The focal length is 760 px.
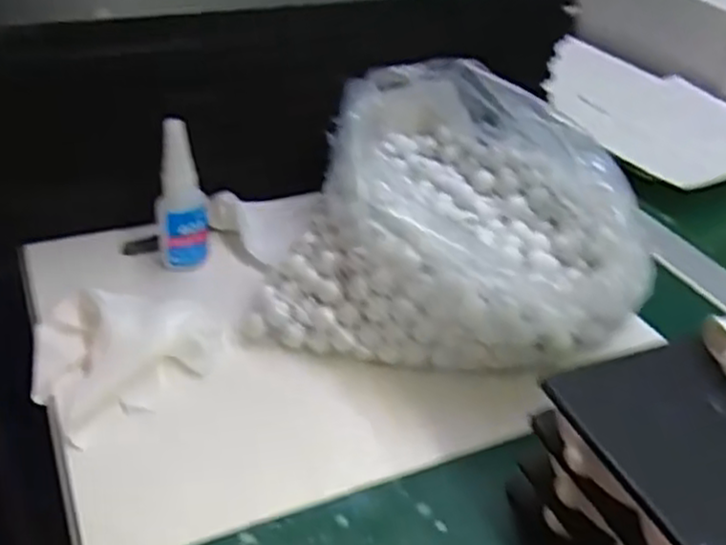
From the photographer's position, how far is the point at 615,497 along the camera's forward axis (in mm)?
327

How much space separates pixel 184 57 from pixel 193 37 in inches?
1.14

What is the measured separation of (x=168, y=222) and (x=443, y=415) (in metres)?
0.22

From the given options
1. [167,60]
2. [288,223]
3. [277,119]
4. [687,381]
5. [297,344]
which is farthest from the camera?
[277,119]

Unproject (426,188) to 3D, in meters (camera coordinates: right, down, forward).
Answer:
(0.044, -0.058, 0.531)

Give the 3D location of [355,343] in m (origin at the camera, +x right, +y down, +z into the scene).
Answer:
(-0.004, 0.043, 0.464)

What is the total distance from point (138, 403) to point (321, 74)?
292mm

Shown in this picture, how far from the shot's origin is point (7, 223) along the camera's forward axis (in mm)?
1483

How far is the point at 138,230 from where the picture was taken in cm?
55.4

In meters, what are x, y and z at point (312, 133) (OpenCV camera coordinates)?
(-0.046, -0.126, 0.690)

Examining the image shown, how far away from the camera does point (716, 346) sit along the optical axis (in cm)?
36.4

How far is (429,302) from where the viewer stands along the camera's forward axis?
43.7 cm

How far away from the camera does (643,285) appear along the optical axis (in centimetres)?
41.7

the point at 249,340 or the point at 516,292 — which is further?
the point at 249,340

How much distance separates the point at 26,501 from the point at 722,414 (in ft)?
2.89

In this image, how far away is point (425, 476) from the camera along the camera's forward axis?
407 millimetres

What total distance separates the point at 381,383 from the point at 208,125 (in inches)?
11.79

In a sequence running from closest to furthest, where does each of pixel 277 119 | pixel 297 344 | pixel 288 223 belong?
pixel 297 344 < pixel 288 223 < pixel 277 119

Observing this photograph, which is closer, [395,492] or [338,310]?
[395,492]

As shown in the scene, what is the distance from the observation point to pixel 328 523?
37.8 centimetres

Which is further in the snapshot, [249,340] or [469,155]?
[469,155]

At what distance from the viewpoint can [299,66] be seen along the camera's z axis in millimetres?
558

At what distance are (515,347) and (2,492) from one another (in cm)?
78.1
